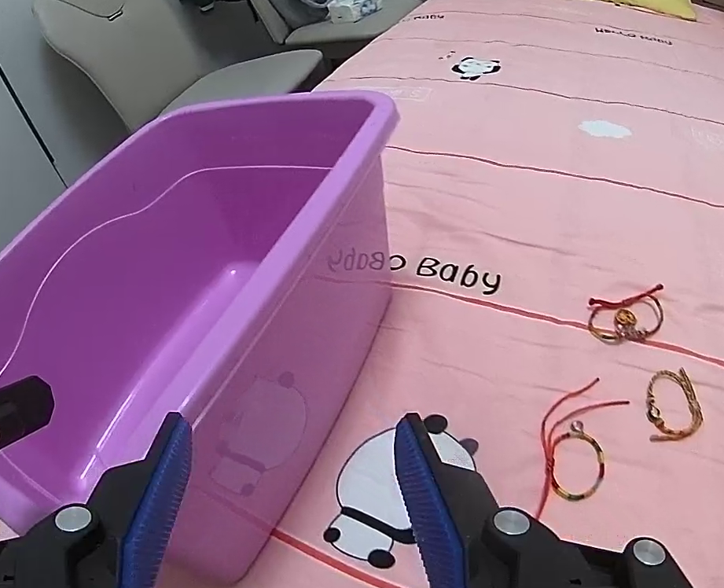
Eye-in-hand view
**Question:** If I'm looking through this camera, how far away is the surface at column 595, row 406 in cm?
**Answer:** 32.9

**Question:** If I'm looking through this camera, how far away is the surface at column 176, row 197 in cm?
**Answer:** 44.9

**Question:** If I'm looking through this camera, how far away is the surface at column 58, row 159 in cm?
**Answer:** 109.3

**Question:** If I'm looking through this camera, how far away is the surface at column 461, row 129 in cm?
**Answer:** 65.8

